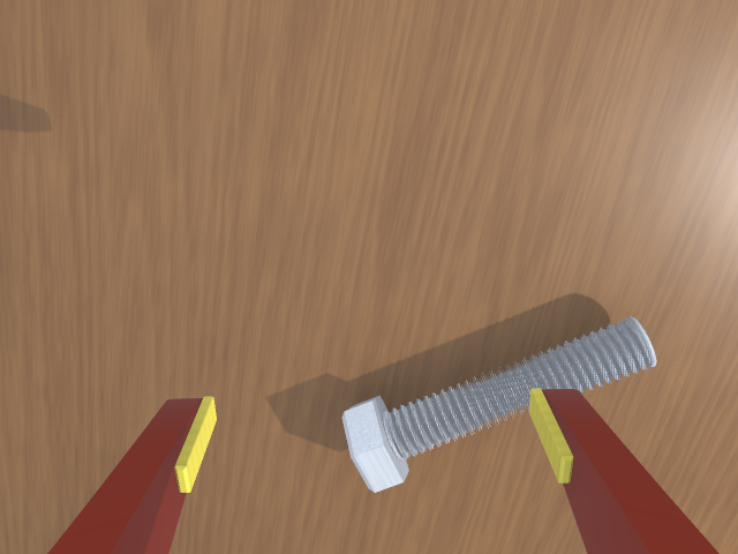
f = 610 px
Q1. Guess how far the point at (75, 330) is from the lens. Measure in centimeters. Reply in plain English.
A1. The point at (75, 330) appears at a camera distance of 22.8 cm.

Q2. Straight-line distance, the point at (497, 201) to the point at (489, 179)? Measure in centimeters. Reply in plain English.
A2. The vector from the point at (497, 201) to the point at (489, 179) has a length of 0.9 cm.

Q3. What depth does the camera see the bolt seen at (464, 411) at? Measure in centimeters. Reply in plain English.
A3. The distance between the lens and the bolt seen at (464, 411) is 22.2 cm.

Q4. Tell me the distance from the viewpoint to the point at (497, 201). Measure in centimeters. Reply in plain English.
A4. The camera depth at the point at (497, 201) is 21.4 cm.

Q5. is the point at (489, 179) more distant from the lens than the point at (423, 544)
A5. no

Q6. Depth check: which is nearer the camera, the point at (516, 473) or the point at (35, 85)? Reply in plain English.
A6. Comparing the point at (516, 473) and the point at (35, 85), the smaller distance from the camera belongs to the point at (35, 85).

